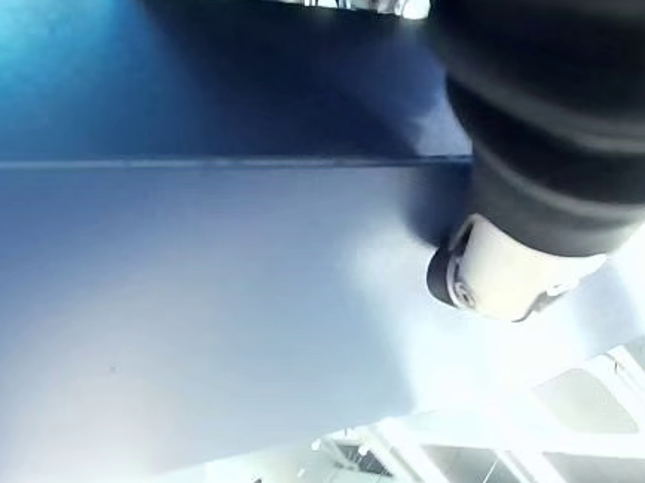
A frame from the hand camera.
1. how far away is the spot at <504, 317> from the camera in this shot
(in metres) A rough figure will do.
Around 0.10 metres.
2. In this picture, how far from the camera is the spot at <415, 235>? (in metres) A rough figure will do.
Its depth is about 0.10 metres.
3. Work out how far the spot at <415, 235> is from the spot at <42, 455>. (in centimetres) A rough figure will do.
roughly 14 centimetres
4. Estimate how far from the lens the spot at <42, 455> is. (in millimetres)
150 millimetres from the camera.
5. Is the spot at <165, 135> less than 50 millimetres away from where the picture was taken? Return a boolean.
false
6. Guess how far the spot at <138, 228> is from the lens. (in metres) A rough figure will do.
It's roughly 0.08 metres from the lens.
